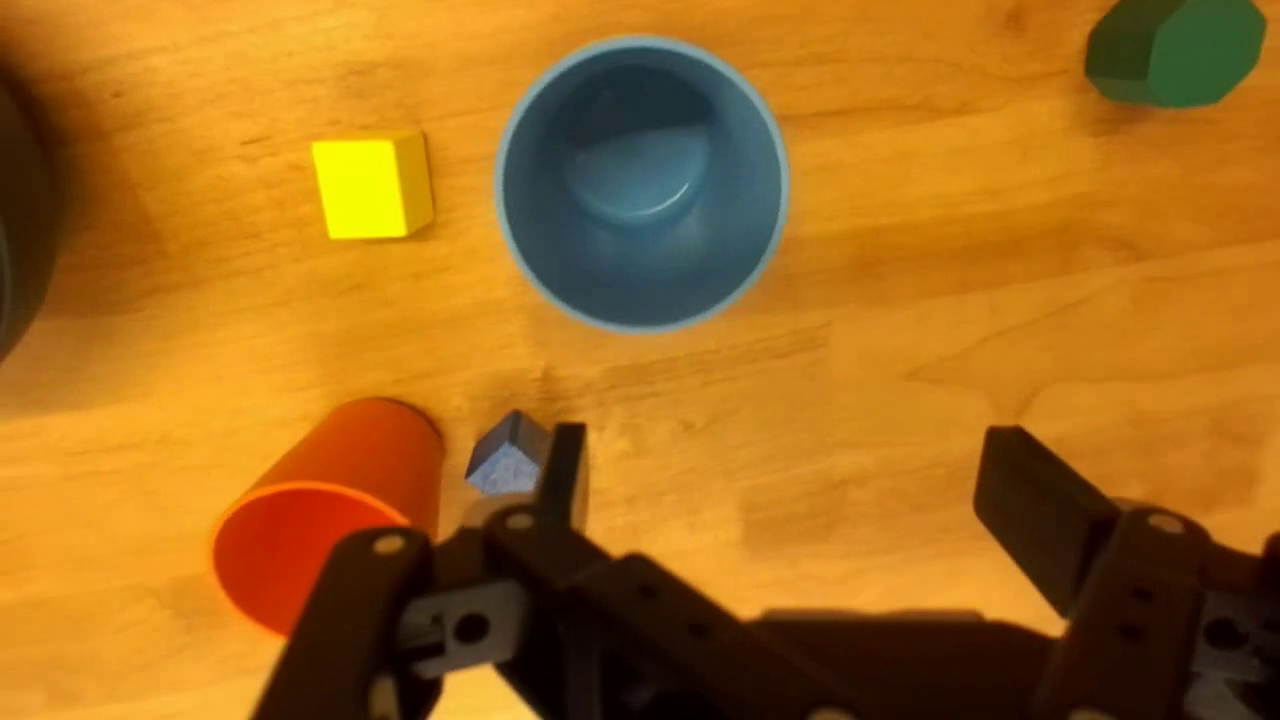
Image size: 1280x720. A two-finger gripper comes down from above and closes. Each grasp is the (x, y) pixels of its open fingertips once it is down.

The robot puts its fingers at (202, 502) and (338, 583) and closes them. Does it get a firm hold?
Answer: Yes

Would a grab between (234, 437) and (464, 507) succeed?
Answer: Yes

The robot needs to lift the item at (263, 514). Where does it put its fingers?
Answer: [[196, 462], [347, 594]]

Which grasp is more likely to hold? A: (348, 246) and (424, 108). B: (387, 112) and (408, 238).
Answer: B

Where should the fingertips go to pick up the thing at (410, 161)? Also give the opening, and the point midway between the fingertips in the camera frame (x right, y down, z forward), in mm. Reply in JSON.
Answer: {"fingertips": [[309, 177], [452, 177]], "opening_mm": 53, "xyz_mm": [-99, -71, 278]}

